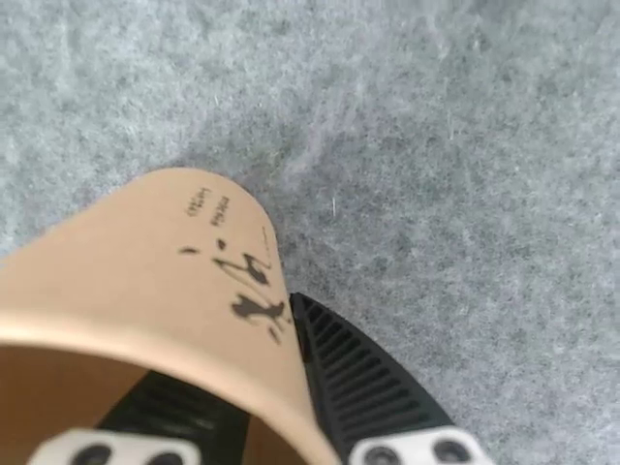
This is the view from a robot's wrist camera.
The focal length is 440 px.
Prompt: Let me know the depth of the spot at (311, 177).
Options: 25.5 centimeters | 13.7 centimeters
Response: 13.7 centimeters

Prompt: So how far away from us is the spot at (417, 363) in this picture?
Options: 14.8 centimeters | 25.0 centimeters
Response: 14.8 centimeters

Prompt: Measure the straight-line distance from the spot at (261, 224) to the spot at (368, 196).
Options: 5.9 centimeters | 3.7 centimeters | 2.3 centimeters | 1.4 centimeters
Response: 3.7 centimeters

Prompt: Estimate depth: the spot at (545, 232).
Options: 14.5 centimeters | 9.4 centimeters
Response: 14.5 centimeters

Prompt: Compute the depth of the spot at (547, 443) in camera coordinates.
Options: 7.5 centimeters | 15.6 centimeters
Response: 15.6 centimeters

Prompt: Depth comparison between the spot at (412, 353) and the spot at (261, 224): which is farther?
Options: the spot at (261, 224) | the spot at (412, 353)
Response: the spot at (412, 353)

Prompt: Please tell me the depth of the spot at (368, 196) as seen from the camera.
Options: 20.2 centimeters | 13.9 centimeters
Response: 13.9 centimeters

